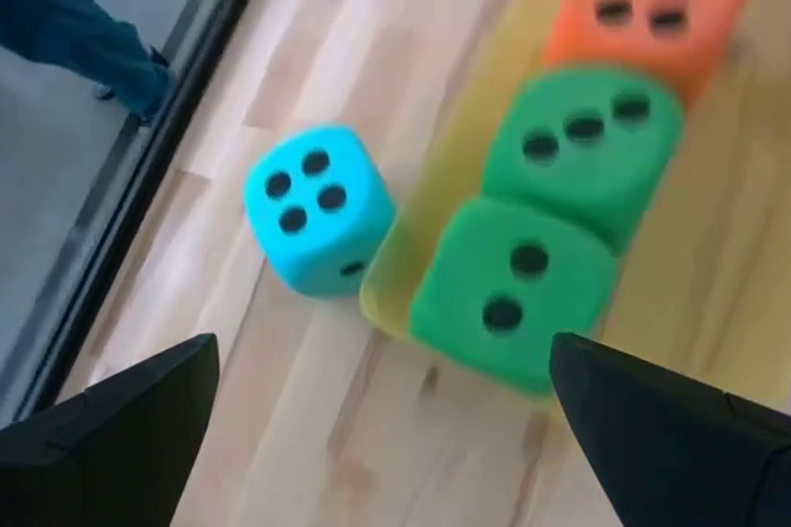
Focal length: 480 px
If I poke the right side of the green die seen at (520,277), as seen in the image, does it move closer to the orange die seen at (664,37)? No.
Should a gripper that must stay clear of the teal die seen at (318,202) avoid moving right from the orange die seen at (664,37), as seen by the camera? No.
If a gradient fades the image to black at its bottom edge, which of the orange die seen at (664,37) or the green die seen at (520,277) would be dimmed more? The green die.
